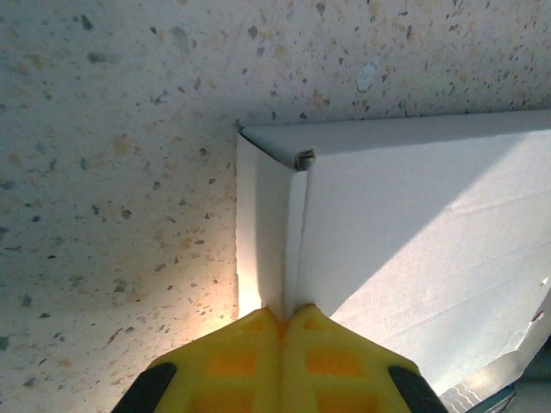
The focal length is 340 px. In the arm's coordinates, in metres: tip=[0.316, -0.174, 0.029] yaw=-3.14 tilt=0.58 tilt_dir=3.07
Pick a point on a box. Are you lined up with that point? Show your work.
Box: at (406, 225)
Spot straight below the gripper: (252, 294)
Error right in the picture: about 0.043 m
Error up in the picture: about 0.022 m
Picture right, in the arm's axes = (cos(yaw), sin(yaw)) = (cos(-3.14), sin(-3.14)) = (-1.000, -0.002)
Picture up, in the arm's axes = (-sin(yaw), cos(yaw)) = (0.002, -1.000)
Move = error right * picture right + error up * picture up = 0.043 * (-1.000, -0.002) + 0.022 * (0.002, -1.000) = (-0.043, -0.022) m
Goal = tip + move = (0.316, -0.174) + (-0.043, -0.022) = (0.273, -0.196) m
Length of the move = sqrt((-0.043)^2 + (-0.022)^2) = 0.048 m
Lined up (within 0.02 m)? 0.048 >= 0.02, so no
